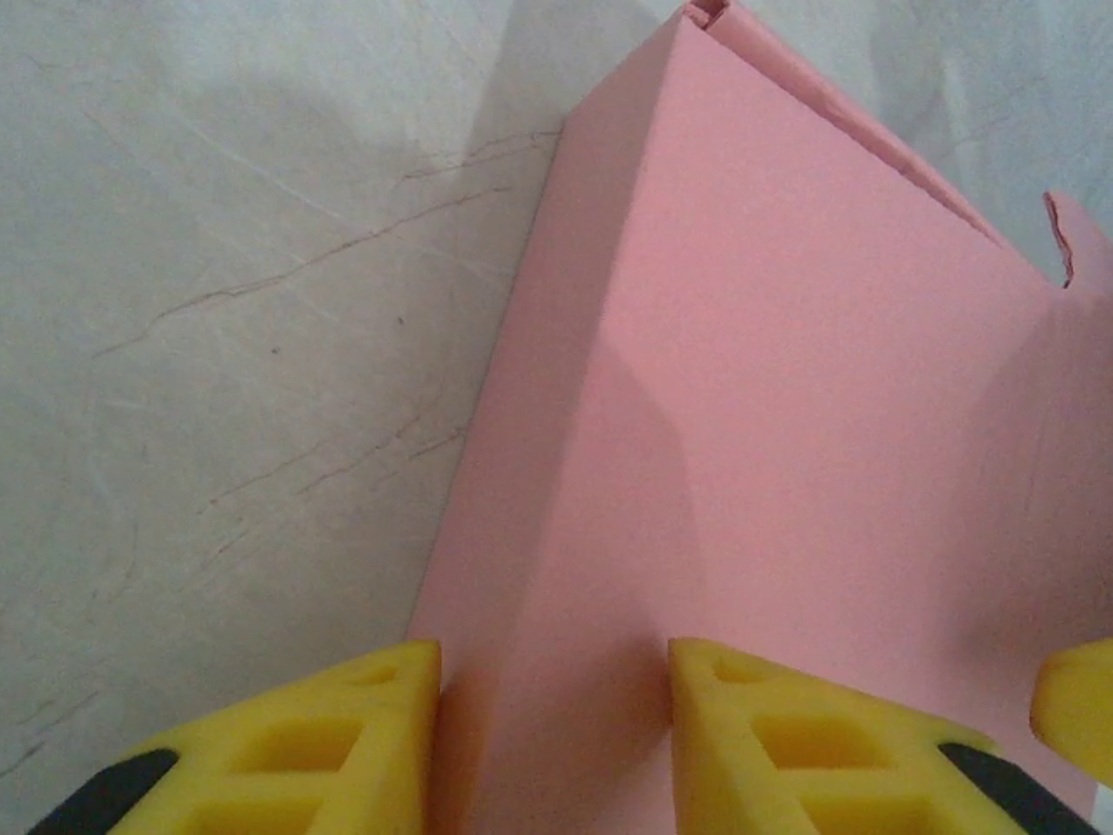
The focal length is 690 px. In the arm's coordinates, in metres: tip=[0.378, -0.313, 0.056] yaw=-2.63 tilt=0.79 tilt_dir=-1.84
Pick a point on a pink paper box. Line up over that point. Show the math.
Pink paper box: pixel (793, 421)
Going straight down, the gripper lands at: (552, 678)
Offset right in the picture ≈ 0.039 m
Offset up in the picture ≈ 0.035 m
Picture right, in the arm's axes = (cos(yaw), sin(yaw)) = (cos(-2.63), sin(-2.63)) = (-0.872, -0.490)
Picture up, in the arm's axes = (-sin(yaw), cos(yaw)) = (0.490, -0.872)
Move = offset right · picture right + offset up · picture up = 0.039 · (-0.872, -0.490) + 0.035 · (0.490, -0.872) = (-0.017, -0.050) m
Goal = tip + move = (0.378, -0.313) + (-0.017, -0.050) = (0.361, -0.363) m
Length of the move = √((-0.017)² + (-0.050)²) = 0.053 m
Already lined up (within 0.02 m)? 0.053 ≥ 0.02, so no
